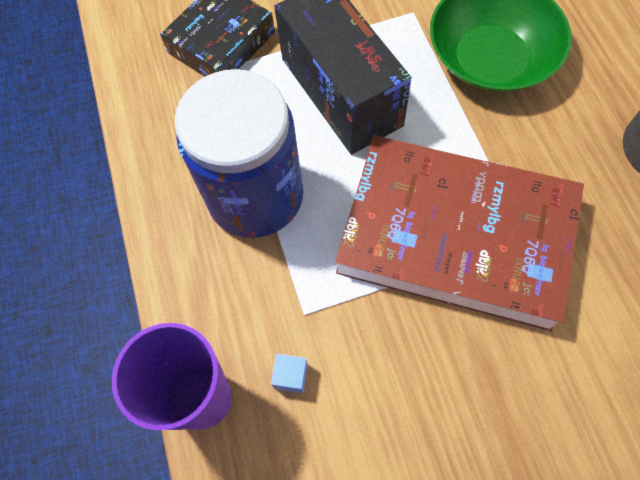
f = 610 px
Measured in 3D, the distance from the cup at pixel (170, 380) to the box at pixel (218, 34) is 33 centimetres.
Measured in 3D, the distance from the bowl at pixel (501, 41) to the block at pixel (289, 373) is 39 centimetres.
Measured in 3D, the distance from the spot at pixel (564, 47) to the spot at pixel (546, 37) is 3 centimetres.
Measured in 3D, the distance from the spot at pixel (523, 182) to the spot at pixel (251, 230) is 24 centimetres.
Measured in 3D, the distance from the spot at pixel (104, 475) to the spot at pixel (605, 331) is 91 centimetres.
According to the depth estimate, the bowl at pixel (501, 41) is 61 centimetres from the camera.
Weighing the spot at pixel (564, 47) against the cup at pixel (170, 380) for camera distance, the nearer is the cup at pixel (170, 380).
